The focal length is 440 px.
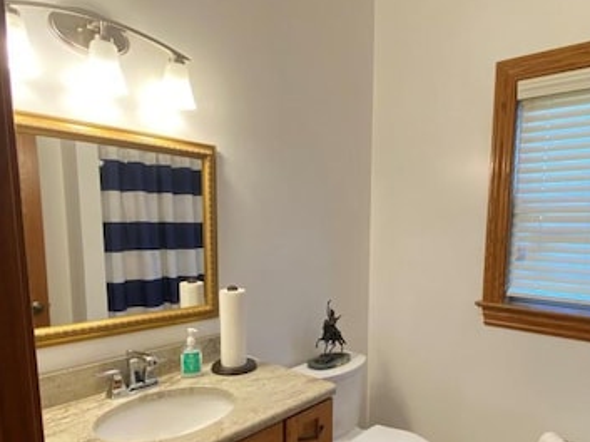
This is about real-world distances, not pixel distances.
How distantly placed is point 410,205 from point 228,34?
3.60 ft

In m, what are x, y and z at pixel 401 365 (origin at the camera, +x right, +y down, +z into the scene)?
(0.57, 0.77, 2.21)

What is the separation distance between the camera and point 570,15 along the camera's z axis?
1739 millimetres

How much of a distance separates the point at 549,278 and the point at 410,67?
119 cm

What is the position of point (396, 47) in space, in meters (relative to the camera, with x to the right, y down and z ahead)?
(0.52, -0.83, 2.27)

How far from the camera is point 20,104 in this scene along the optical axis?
130cm

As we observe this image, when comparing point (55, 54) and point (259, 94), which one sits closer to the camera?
point (55, 54)

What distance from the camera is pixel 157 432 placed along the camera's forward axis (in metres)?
1.31

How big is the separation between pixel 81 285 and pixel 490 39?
1.86m

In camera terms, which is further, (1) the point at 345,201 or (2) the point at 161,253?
(1) the point at 345,201

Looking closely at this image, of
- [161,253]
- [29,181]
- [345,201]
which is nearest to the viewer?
[29,181]

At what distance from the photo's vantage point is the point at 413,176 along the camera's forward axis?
7.18 ft

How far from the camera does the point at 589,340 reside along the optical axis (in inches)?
63.4

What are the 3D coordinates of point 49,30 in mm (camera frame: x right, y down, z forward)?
(-648, -494, 1356)

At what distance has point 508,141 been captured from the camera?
1865 millimetres

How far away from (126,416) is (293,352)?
0.81m

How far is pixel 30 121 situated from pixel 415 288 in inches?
66.0

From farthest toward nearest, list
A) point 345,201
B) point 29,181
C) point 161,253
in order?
point 345,201
point 161,253
point 29,181

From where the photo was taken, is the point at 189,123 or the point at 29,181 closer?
the point at 29,181

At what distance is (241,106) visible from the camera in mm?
1800

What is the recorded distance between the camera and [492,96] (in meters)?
1.93

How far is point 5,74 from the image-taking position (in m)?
0.42

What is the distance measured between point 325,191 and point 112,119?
0.96 m
